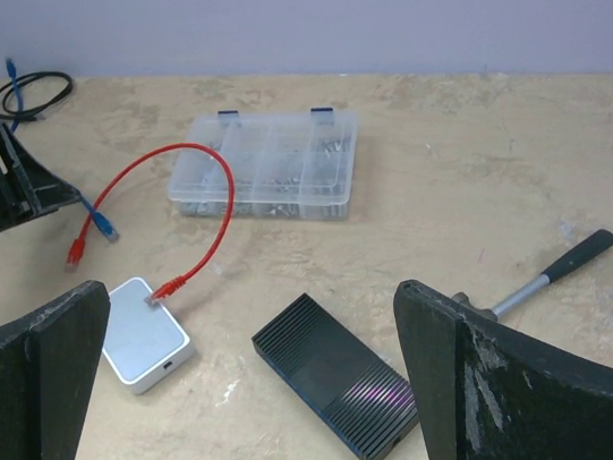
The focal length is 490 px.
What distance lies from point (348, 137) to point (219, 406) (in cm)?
31.1

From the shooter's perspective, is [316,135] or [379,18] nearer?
[316,135]

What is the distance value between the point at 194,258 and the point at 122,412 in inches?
6.76

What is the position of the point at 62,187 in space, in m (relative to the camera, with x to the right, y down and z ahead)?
(-0.272, -0.048, 0.524)

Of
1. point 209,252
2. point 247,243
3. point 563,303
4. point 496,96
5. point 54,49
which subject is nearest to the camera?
point 563,303

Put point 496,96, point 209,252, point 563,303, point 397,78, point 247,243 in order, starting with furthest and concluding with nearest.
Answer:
point 397,78, point 496,96, point 247,243, point 209,252, point 563,303

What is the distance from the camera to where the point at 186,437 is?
40.3 cm

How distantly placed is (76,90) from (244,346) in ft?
1.832

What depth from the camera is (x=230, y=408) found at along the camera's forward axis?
0.416 metres

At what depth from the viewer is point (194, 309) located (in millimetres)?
482

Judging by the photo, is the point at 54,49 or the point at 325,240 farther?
the point at 54,49

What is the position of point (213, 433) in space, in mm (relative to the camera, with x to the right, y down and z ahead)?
(-78, 171, 404)

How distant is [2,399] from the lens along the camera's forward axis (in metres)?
0.080

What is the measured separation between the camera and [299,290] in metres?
0.484

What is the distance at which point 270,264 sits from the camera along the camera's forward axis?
0.508m

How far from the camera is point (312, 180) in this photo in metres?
0.519

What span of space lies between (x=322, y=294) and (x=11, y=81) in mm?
701

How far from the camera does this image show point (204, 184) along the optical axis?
53.5 centimetres

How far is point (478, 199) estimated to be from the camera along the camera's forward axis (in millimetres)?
531

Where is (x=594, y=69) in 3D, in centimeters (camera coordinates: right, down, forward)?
(34.8, -19.5, 63.6)

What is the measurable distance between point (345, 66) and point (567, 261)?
390 mm

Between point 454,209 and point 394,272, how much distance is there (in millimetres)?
101

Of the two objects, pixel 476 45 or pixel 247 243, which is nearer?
pixel 247 243
